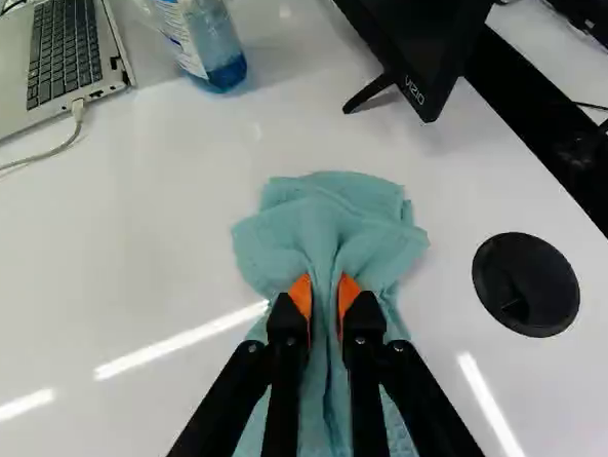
distance the green towel located at column 333, row 223 to the open laptop located at column 62, row 53:
466 mm
depth to the black monitor located at column 420, row 49:
193 mm
camera depth of the open laptop located at column 62, row 53:
362 mm
the green towel located at column 333, row 223 depth (from camera):
182 mm
distance to the bottle located at column 226, row 66 minus distance to the round black insert located at column 525, row 284:
103 mm
